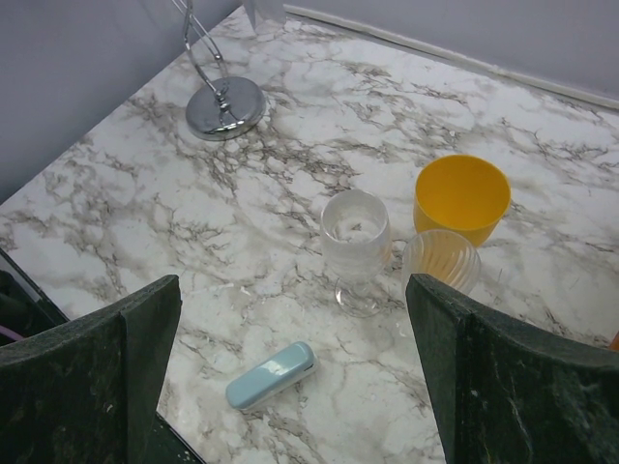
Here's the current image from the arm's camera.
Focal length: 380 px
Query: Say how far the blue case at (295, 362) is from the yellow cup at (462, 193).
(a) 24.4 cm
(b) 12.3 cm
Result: a
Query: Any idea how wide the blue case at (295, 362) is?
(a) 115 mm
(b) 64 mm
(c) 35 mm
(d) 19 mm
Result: c
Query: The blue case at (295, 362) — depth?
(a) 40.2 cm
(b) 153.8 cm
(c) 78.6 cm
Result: a
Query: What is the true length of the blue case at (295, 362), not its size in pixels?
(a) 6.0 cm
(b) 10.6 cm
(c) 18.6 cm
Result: b
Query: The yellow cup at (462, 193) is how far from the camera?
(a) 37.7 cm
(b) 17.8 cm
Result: a
